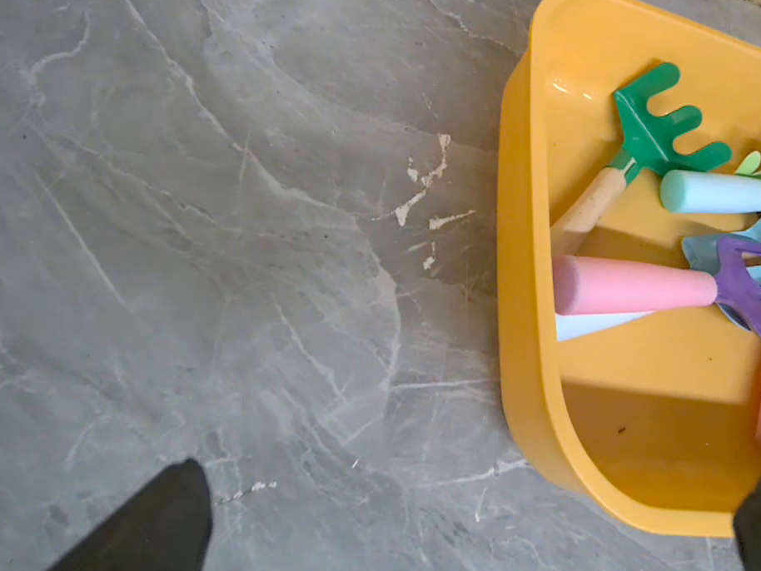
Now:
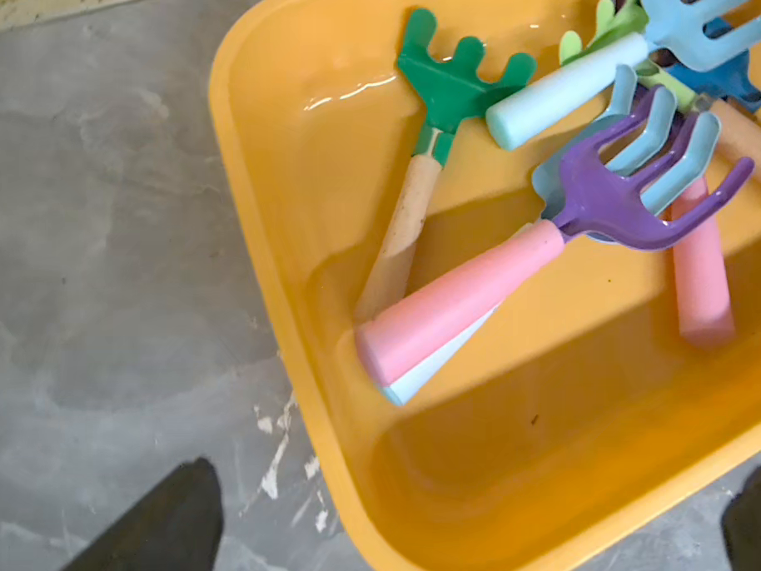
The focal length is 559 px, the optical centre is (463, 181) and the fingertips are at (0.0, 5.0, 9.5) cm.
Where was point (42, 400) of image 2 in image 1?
[264, 51]
